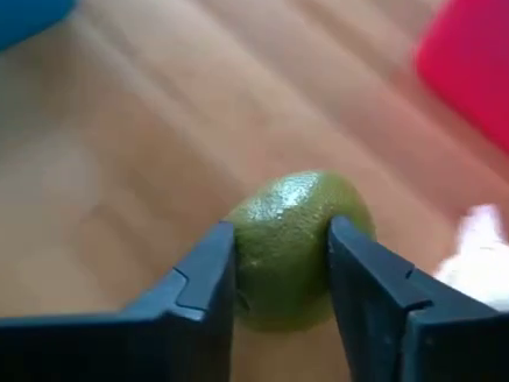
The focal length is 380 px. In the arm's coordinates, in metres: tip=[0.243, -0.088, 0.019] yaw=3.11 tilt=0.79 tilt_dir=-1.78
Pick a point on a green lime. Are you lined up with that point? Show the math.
Green lime: at (284, 248)
Where the gripper would land if lowered vertically: (291, 236)
Offset right in the picture ≈ -0.004 m
Offset up in the picture ≈ -0.006 m
Picture right, in the arm's axes = (cos(yaw), sin(yaw)) = (cos(3.11), sin(3.11)) = (-1.000, 0.032)
Picture up, in the arm's axes = (-sin(yaw), cos(yaw)) = (-0.032, -1.000)
Move = offset right · picture right + offset up · picture up = -0.004 · (-1.000, 0.032) + (-0.006) · (-0.032, -1.000) = (0.004, 0.006) m
New position = tip + move = (0.243, -0.088) + (0.004, 0.006) = (0.247, -0.082) m
Distance to move = √(0.004² + 0.006²) = 0.007 m
Lined up (within 0.02 m)? 0.007 < 0.02, so yes
